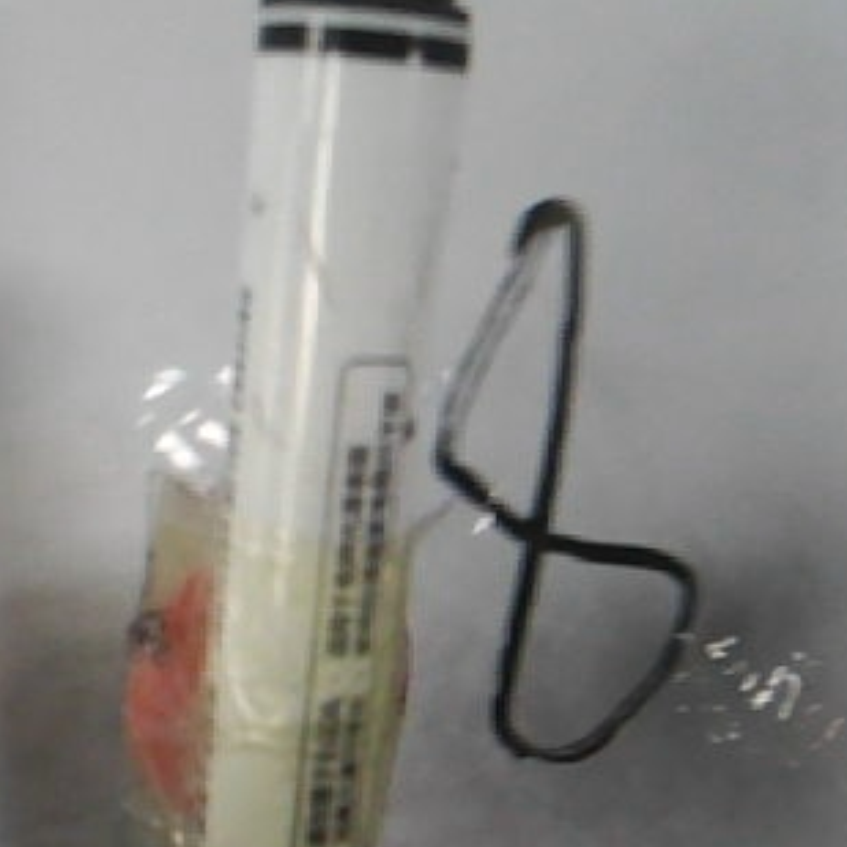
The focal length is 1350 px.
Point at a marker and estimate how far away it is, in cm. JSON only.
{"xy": [363, 50], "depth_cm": 9.1}
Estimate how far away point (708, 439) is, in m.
0.208
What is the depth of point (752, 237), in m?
0.207
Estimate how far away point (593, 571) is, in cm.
19.5
